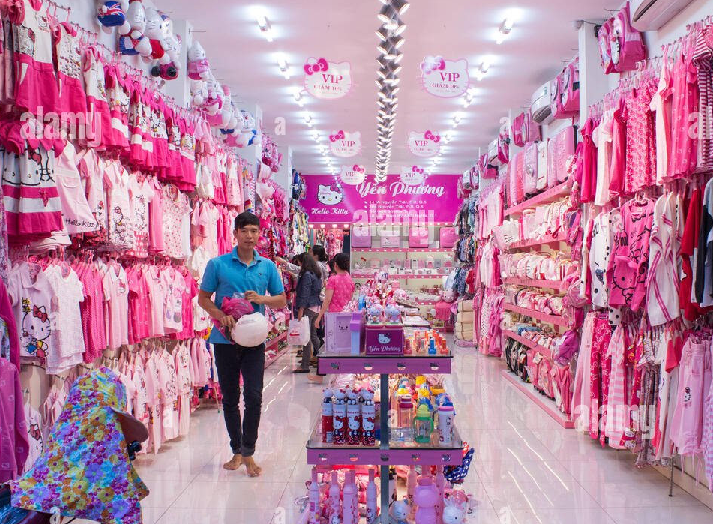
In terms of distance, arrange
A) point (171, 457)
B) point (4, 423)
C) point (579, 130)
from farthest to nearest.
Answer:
point (579, 130), point (171, 457), point (4, 423)

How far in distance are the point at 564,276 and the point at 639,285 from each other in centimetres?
227

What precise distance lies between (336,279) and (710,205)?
5.07 m

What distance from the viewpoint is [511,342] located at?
8.57 meters

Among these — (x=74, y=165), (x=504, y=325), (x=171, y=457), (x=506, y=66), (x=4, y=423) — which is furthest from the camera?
(x=504, y=325)

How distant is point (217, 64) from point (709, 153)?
18.7 ft

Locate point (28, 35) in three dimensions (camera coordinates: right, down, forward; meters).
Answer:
(-1.68, -1.17, 3.29)

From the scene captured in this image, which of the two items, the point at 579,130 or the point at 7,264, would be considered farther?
the point at 579,130

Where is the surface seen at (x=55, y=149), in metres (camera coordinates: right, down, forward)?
(-1.65, -0.62, 3.51)

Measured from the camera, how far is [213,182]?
6358mm

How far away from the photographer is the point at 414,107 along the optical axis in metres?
9.23

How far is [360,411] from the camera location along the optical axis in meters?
2.98

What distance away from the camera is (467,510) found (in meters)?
3.10

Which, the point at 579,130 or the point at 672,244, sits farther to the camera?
the point at 579,130

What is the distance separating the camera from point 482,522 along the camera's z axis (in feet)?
11.0

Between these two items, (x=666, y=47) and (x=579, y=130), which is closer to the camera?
(x=666, y=47)

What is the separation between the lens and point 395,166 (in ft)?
48.0

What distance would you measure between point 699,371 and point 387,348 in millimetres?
1898

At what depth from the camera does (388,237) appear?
1530 centimetres

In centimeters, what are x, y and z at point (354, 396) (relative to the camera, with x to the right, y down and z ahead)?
(-1, 65, 302)

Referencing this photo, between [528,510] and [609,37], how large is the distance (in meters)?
3.95

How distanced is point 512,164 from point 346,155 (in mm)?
2519

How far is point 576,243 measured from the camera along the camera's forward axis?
5696mm
